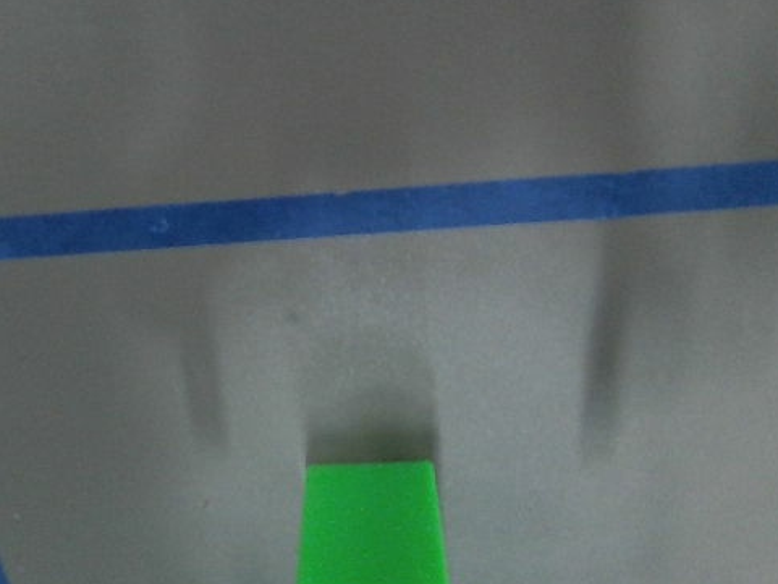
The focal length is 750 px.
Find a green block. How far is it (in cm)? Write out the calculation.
Pixel: (367, 536)
Edge pixels: (300, 541), (443, 541)
Span in the image = 443 - 300 = 143 px
Actual span ≈ 3.1 cm
Distance from the camera = focal length · actual span / span in the image = 750 · 3.1 / 143 = 16.3 cm
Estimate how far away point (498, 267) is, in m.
0.164
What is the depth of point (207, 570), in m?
0.204
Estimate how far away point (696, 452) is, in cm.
18.4
